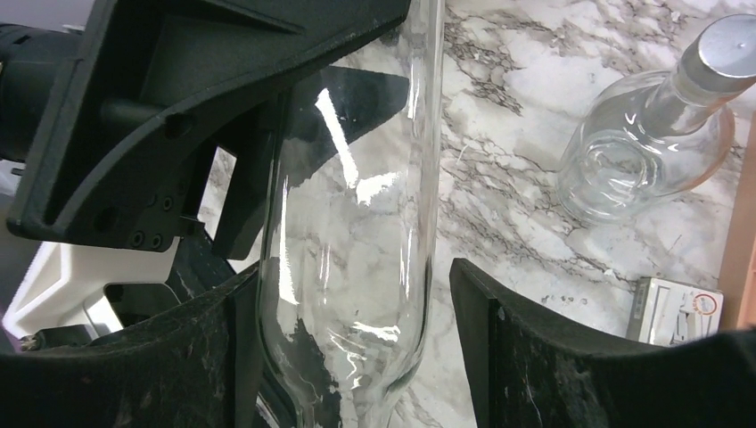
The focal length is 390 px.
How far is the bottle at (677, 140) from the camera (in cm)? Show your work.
True size ≈ 8.4 cm
Edges: (637, 74), (702, 181)
Size in pixels = sqrt((702 - 637)^2 + (181 - 74)^2) = 125 px
Depth = focal length * true size / size in pixels = 390 * 8.4 / 125 = 26.2 cm
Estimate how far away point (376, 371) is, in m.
0.12
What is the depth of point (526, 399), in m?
0.07
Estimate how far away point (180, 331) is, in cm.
7.9
